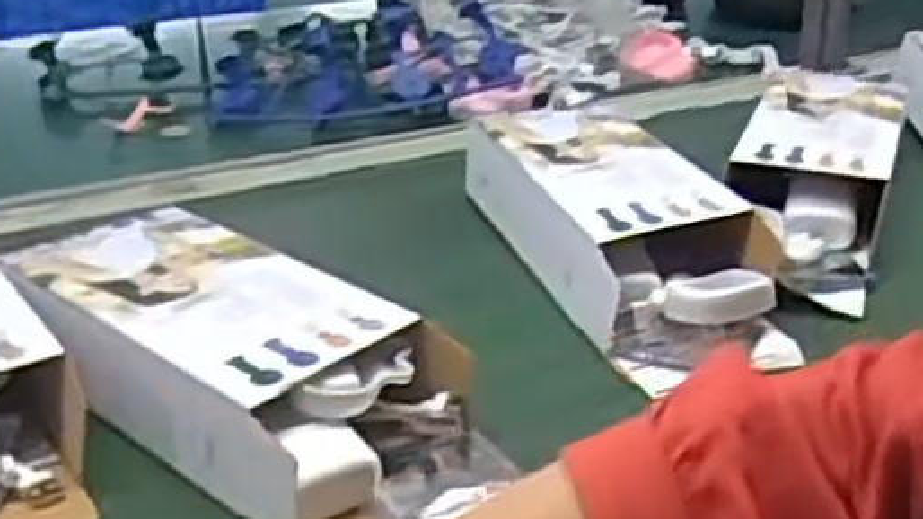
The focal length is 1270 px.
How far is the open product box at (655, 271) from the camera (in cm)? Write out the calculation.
Edges: (534, 110), (773, 369)
Actual size ≈ 20.4 cm
Size in pixels = √((773 − 534)² + (369 − 110)²) = 352 px
Depth = focal length × actual size ÷ size in pixels = 1270 × 20.4 ÷ 352 = 73.6 cm
